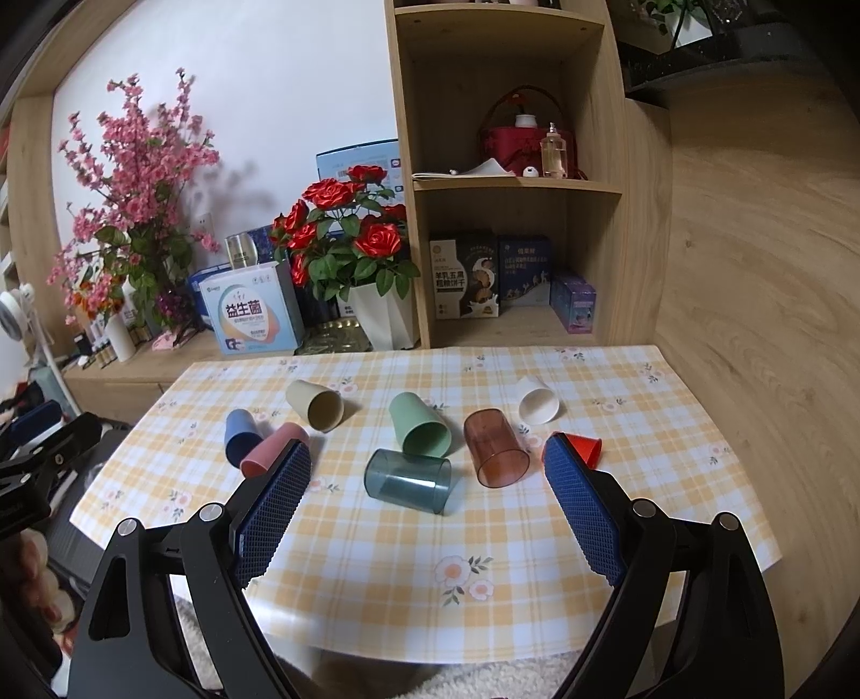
Hey, can you tell me if the brown tumbler is narrower than 130 millimetres?
=> Yes
to bring the yellow checked cloth at pixel x=494, y=578 to the beige cup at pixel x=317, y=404, closer to camera or farther from camera?
=> Farther
Versus the yellow checked cloth at pixel x=494, y=578, is the beige cup further right or further left in the image?
=> Left
Taking the beige cup as the reference point, is the brown tumbler to the right or to the left in the picture?
=> Right
Look at the brown tumbler. Is the rose pot at pixel x=386, y=319 closer to the camera than that, or farther?
=> Farther
